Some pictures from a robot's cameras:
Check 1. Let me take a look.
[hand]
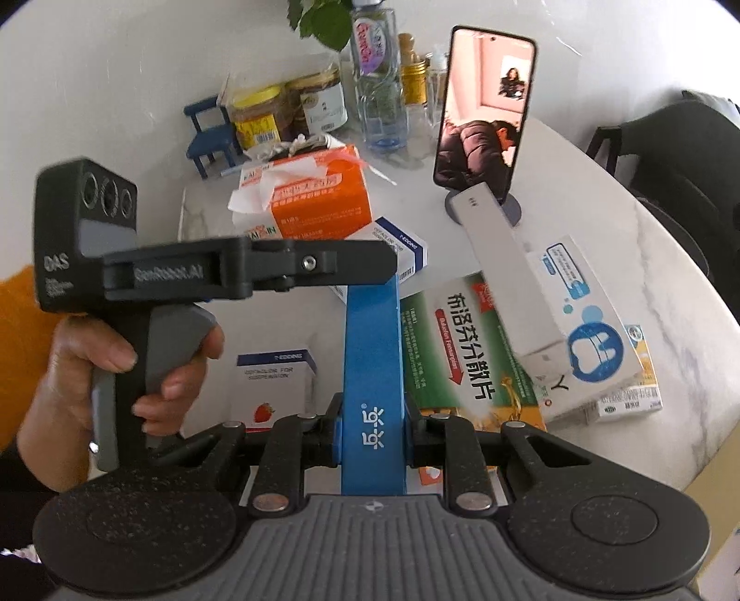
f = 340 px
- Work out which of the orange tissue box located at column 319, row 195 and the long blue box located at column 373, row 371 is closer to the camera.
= long blue box
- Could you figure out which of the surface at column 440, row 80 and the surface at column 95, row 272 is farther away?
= surface at column 440, row 80
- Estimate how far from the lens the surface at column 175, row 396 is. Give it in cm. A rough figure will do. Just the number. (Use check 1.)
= 16
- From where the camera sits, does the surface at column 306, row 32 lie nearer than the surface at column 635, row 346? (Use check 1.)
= No.
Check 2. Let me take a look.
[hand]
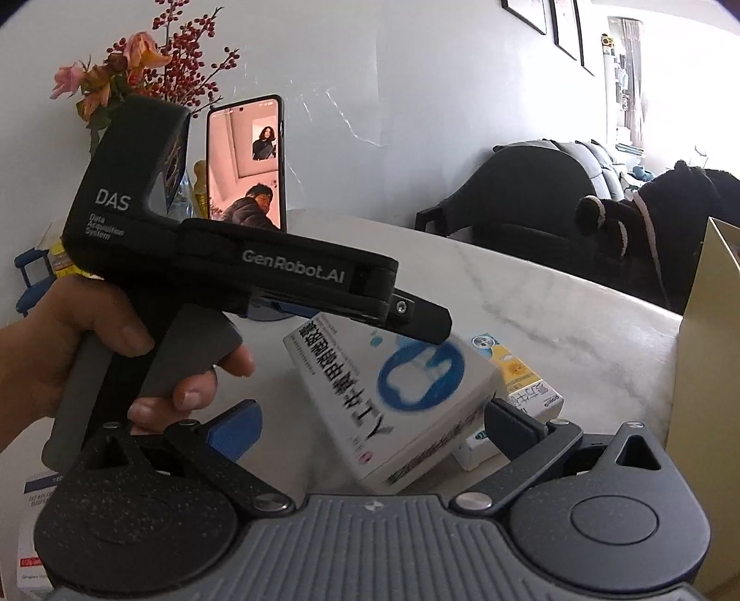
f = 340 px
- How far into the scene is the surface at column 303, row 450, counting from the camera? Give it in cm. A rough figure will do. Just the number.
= 19
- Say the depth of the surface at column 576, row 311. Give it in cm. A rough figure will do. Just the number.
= 28
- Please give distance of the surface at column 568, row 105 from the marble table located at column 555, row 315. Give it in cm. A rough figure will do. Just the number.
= 218
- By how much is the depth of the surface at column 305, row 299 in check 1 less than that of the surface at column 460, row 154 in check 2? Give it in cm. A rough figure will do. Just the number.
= 69
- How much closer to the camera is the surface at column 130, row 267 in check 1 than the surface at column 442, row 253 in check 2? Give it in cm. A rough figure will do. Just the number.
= 31
